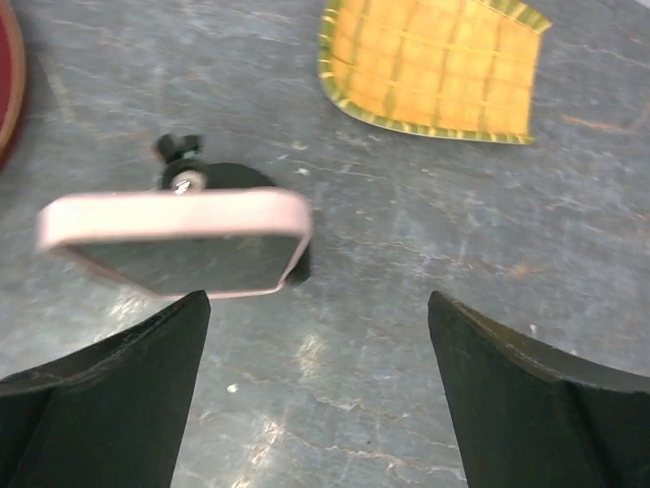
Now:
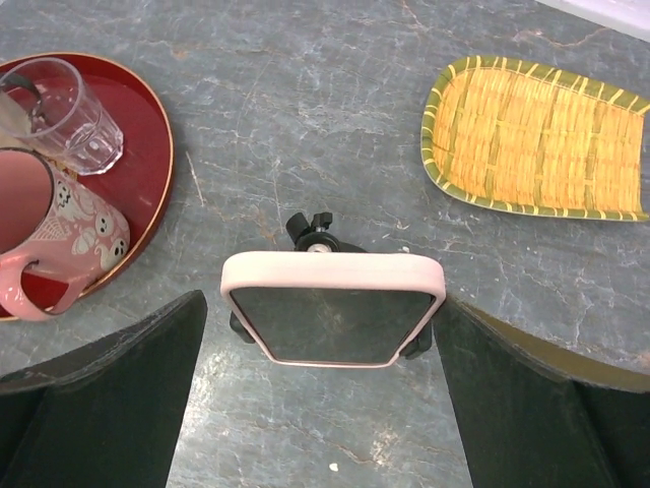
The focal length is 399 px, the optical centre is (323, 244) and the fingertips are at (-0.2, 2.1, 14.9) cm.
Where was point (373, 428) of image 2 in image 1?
[270, 350]
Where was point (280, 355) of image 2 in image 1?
[160, 289]
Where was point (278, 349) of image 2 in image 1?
[155, 284]
